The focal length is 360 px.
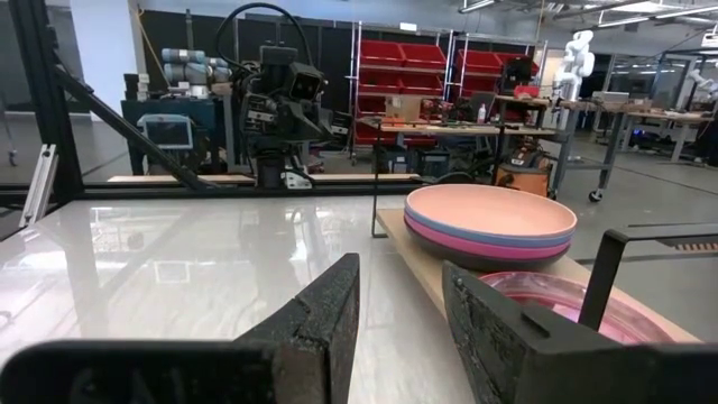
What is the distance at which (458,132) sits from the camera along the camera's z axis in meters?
2.862

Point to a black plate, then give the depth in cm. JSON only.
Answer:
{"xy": [499, 265], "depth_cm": 36.8}

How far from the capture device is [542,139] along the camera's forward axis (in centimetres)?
321.8

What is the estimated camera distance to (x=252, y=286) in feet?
1.365

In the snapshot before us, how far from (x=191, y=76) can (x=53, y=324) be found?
2.533m

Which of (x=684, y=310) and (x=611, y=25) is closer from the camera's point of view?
(x=684, y=310)

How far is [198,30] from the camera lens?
3522 millimetres

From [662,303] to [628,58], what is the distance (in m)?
4.125

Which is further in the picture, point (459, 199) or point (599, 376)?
point (459, 199)

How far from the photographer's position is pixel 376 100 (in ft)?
11.949

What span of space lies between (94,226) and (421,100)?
9.740 feet

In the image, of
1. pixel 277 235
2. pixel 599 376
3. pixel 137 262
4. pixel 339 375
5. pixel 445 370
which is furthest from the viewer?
pixel 277 235

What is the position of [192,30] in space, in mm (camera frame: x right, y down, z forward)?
(-1646, -1693, 3514)

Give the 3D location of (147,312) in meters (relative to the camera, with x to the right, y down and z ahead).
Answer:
(-0.213, 0.108, 0.360)

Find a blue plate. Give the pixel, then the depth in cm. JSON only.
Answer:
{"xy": [490, 237], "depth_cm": 35.5}

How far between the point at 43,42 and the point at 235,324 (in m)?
0.560

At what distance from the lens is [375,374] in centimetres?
30.4

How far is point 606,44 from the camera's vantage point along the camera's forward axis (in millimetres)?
4633

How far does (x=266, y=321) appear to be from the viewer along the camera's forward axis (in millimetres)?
67
